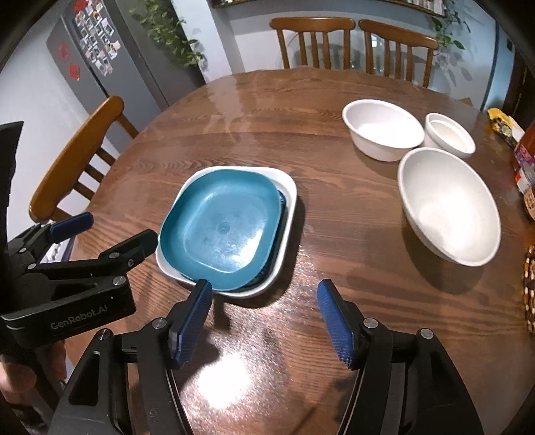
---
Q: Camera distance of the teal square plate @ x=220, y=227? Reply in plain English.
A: The distance between the lens and the teal square plate @ x=220, y=227 is 22.3 centimeters.
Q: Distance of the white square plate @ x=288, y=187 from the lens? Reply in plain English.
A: Along the camera's viewing axis, the white square plate @ x=288, y=187 is 21.5 centimeters out.
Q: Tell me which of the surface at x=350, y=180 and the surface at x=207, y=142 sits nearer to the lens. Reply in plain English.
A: When the surface at x=350, y=180 and the surface at x=207, y=142 are compared by distance to the camera, the closer is the surface at x=350, y=180.
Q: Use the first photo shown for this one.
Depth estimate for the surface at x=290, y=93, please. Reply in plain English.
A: The depth of the surface at x=290, y=93 is 36.5 centimeters.
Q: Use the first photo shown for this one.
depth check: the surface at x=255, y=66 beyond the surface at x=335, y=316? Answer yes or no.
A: Yes.
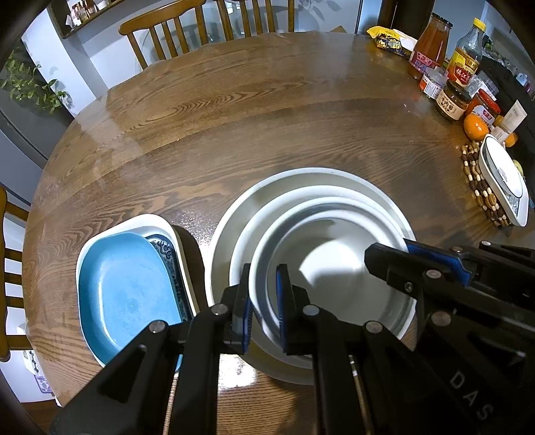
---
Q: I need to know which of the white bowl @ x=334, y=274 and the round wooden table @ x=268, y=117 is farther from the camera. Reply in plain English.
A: Checking the white bowl @ x=334, y=274 against the round wooden table @ x=268, y=117, the farther from the camera turns out to be the round wooden table.
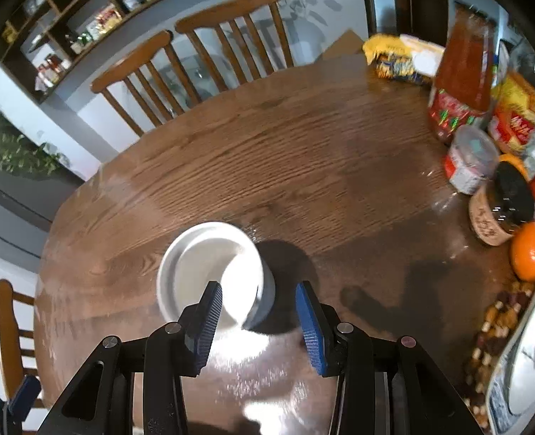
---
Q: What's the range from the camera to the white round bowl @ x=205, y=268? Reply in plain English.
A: Relative to the camera, the white round bowl @ x=205, y=268 sits at a depth of 17.0 centimeters.
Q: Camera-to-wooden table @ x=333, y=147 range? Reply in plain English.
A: In camera coordinates, the wooden table @ x=333, y=147 has a depth of 23.1 centimeters.
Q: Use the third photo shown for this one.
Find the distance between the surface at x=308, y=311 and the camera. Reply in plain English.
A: The surface at x=308, y=311 has a depth from the camera of 8.9 centimeters.
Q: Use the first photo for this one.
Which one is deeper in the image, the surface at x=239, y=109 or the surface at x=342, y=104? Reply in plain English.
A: Of the surface at x=342, y=104 and the surface at x=239, y=109, the one farther from the camera is the surface at x=239, y=109.
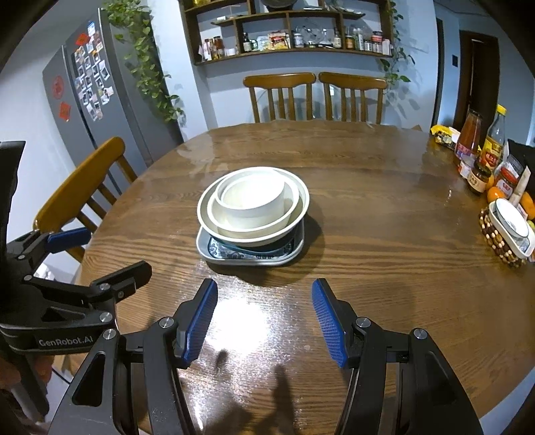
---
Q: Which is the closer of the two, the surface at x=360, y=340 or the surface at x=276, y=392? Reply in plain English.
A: Looking at the surface at x=360, y=340 and the surface at x=276, y=392, the camera sits closer to the surface at x=360, y=340.
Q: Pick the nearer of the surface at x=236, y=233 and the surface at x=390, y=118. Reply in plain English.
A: Looking at the surface at x=236, y=233 and the surface at x=390, y=118, what sits nearer the lens is the surface at x=236, y=233.
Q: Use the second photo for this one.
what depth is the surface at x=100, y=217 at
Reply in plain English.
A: The estimated depth of the surface at x=100, y=217 from the camera is 19.7 centimeters.
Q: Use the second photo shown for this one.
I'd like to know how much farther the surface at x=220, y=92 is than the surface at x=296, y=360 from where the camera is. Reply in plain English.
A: Behind the surface at x=296, y=360, at a greater camera distance, sits the surface at x=220, y=92, by 17.1 centimeters.
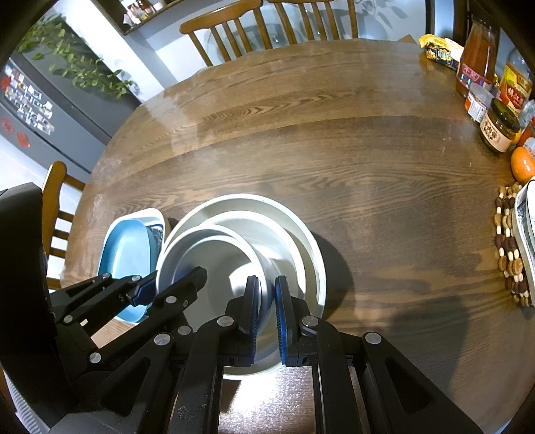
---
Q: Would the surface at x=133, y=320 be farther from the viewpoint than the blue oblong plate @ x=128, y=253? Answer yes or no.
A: No.
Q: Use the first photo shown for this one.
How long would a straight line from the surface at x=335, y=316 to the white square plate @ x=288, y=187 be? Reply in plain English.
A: The distance separating the surface at x=335, y=316 and the white square plate @ x=288, y=187 is roughly 15.5 centimeters.
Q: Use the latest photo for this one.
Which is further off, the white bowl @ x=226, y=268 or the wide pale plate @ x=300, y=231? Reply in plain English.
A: In terms of distance to the camera, between the white bowl @ x=226, y=268 and the wide pale plate @ x=300, y=231 the larger belongs to the white bowl.
